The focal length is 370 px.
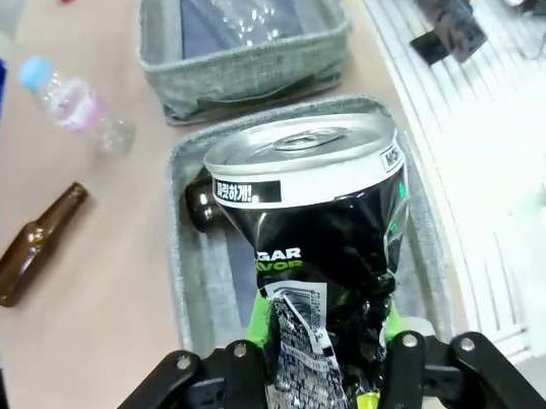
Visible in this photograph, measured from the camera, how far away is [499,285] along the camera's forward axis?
44.0 centimetres

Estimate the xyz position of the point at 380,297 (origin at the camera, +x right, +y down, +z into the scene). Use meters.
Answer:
(0.033, 0.028, 0.106)

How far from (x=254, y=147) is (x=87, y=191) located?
0.350 metres

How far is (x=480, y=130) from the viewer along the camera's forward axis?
0.550 meters

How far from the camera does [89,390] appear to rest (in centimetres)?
34.0

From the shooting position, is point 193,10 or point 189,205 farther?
point 193,10

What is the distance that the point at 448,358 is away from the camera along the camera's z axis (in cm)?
9.6

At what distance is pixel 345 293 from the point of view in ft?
0.347

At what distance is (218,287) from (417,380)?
0.282 meters

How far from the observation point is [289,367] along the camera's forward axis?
4.44 inches

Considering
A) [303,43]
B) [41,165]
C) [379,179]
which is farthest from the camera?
[41,165]

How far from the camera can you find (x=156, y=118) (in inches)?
16.71

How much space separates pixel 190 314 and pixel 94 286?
5.48 inches

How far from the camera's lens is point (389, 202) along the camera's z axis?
10.2 cm

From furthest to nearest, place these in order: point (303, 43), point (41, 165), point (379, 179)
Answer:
point (41, 165)
point (303, 43)
point (379, 179)

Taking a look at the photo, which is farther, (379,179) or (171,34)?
(171,34)

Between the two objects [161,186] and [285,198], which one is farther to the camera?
[161,186]

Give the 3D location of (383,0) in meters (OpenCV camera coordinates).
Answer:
(0.219, -0.394, 0.619)

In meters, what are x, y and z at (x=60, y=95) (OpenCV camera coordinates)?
(-0.212, -0.110, 0.316)

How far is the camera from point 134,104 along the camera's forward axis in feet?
1.413

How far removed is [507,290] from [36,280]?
0.615 m

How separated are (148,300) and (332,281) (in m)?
0.316

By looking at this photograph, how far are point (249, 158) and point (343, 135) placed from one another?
1.12 inches
